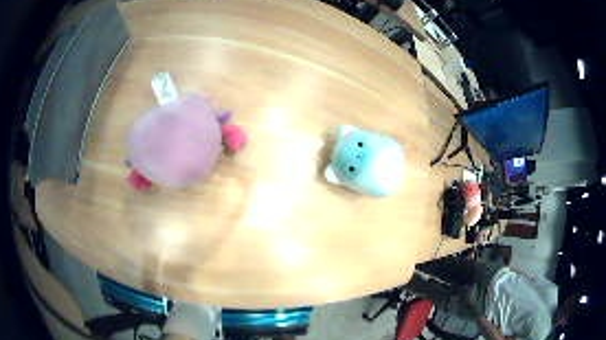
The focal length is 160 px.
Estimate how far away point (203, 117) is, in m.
0.17
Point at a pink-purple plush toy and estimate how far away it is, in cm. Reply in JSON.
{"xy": [174, 141], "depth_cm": 14.3}
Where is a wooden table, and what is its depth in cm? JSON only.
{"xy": [271, 229], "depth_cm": 25.4}
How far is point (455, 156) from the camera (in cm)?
56.2
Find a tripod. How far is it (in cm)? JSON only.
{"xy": [453, 139], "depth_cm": 54.1}
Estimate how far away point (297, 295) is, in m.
0.26
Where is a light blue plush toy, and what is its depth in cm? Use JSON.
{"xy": [365, 161], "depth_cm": 22.4}
